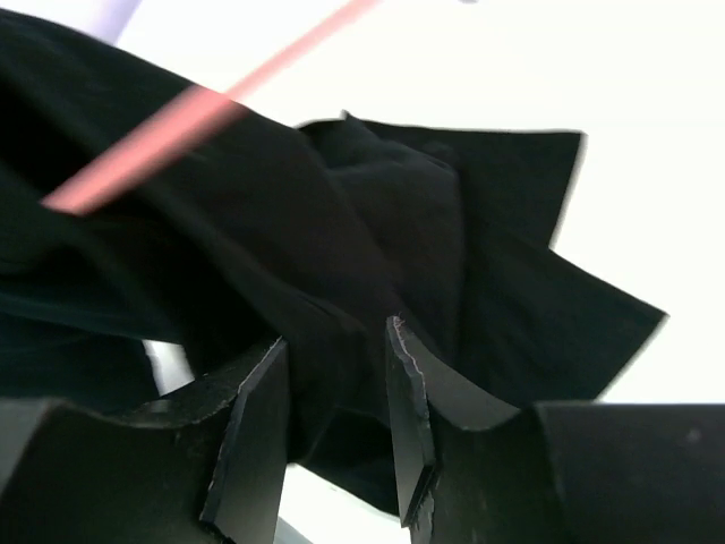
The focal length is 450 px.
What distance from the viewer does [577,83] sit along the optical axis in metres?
0.318

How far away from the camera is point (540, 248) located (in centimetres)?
28.8

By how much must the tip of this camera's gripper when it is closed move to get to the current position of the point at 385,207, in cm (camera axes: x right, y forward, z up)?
(2.0, 12.5, 6.0)

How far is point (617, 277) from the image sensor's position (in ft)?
0.878

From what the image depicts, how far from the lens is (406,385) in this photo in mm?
96

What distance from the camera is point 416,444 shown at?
7.9 centimetres

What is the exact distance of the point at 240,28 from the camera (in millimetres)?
501

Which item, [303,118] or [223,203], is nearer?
[223,203]

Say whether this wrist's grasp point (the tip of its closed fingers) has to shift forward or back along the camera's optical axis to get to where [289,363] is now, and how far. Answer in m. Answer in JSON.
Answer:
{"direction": "back", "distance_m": 0.030}

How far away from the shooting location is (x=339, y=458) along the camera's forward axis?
27.5 centimetres

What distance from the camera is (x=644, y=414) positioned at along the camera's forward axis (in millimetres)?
34

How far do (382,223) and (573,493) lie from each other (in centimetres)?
24.6

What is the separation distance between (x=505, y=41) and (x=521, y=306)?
0.221 meters

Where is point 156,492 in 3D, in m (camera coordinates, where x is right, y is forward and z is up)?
(-0.023, 0.050, -0.024)

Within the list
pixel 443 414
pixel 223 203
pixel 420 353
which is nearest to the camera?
pixel 443 414

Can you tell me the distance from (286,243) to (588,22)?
32.0 cm

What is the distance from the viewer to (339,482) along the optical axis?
286mm

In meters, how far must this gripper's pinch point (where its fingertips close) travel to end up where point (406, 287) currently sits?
0.125

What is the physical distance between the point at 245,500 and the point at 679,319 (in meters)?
0.263

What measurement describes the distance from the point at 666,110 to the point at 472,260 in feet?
0.519

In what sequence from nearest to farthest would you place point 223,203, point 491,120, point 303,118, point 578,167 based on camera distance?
1. point 223,203
2. point 578,167
3. point 491,120
4. point 303,118

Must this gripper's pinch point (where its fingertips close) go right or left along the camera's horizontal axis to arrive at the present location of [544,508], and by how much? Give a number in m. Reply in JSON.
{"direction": "right", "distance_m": 0.021}

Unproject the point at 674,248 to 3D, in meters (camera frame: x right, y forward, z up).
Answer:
(0.185, 0.260, 0.018)

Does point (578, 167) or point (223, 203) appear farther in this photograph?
point (578, 167)

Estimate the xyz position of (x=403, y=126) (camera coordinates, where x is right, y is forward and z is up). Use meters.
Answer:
(0.033, 0.360, 0.124)

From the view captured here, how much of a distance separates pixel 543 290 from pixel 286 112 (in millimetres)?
293

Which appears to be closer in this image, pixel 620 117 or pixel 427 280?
pixel 427 280
